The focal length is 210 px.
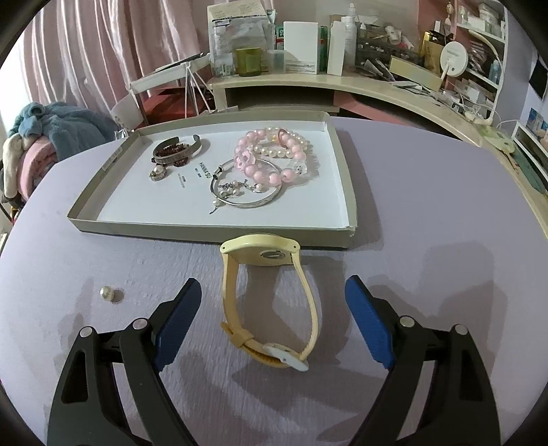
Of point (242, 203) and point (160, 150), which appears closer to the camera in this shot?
point (242, 203)

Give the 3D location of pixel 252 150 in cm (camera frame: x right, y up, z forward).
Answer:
(-2.4, 8.2, 22.8)

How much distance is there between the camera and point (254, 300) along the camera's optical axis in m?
0.132

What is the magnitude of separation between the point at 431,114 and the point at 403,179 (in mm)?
409

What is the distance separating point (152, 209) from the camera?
0.188 metres

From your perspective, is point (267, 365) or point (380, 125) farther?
point (380, 125)

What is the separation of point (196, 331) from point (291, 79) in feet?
2.057

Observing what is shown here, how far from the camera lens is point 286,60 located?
1.713 feet

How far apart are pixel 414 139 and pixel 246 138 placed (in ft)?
0.841

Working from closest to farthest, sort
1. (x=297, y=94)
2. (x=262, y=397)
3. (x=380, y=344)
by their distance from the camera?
(x=380, y=344)
(x=262, y=397)
(x=297, y=94)

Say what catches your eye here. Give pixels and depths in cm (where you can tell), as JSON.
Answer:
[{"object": "yellow watch", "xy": [267, 295], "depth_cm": 13.3}, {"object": "dark cuff bracelet", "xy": [175, 151]}, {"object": "small pearl earring", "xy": [108, 294], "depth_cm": 12.6}, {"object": "silver bangle", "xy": [247, 192]}, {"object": "shallow grey tray", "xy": [219, 229], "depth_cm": 13.8}, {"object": "small charm", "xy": [158, 174], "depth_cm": 21.4}]

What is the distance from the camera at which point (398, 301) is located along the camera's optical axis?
122mm

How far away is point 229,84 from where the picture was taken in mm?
497

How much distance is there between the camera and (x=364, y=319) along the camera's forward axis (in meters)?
0.083

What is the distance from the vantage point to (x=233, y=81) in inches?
19.55

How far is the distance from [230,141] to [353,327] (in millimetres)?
243

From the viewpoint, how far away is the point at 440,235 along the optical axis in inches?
5.95

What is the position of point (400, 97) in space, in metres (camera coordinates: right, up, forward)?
(0.361, 0.357, 0.443)
